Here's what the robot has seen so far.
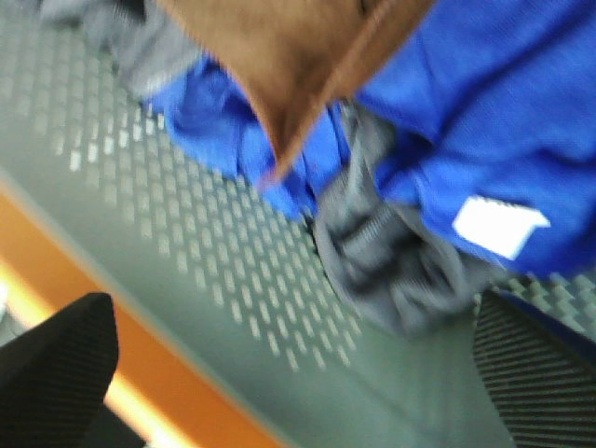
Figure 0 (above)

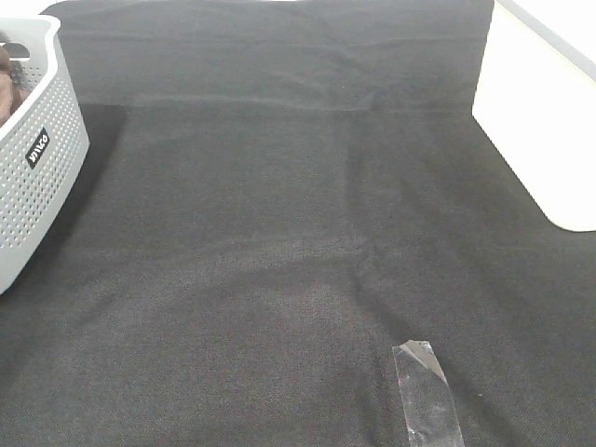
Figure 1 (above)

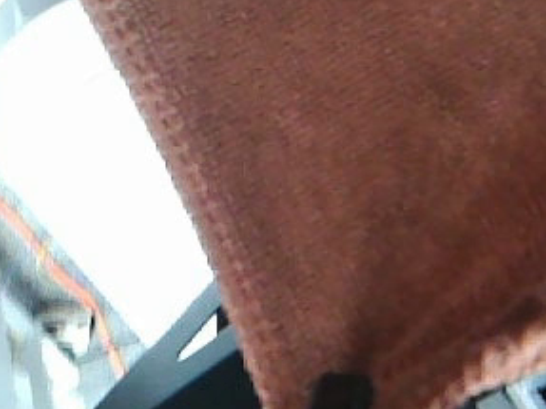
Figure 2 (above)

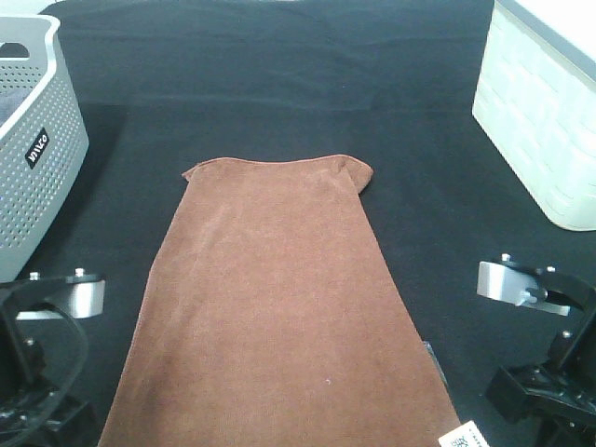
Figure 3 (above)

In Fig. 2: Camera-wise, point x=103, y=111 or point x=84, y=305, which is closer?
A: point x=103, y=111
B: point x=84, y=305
A
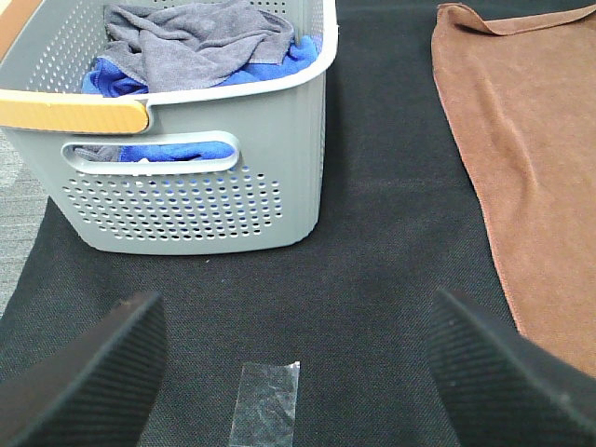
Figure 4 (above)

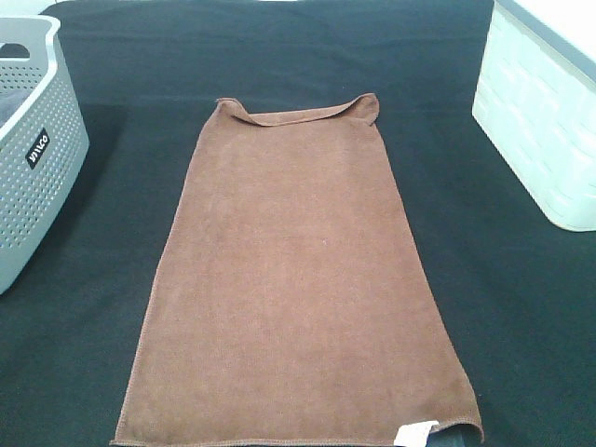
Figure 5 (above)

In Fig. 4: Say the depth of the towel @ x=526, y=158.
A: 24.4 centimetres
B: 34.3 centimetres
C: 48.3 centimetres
C
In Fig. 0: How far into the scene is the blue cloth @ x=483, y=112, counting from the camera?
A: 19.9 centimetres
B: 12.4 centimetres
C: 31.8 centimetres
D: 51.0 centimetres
A
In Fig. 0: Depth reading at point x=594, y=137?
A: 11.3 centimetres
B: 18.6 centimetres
B
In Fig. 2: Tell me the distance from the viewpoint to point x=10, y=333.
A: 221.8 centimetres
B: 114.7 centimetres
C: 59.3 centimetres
B
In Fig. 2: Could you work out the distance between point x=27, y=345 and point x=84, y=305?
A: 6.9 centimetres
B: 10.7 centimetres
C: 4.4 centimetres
B
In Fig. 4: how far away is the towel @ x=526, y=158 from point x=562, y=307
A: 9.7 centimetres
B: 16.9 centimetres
B
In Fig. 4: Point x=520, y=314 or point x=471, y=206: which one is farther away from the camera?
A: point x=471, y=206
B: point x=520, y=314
A
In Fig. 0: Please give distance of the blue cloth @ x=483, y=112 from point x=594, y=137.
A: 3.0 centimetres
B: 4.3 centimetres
B
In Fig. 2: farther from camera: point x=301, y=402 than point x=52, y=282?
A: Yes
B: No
B
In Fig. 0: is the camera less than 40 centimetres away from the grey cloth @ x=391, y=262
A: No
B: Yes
B
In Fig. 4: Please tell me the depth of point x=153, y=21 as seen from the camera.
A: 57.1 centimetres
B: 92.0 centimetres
A
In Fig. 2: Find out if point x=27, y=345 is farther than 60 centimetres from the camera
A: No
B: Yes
B
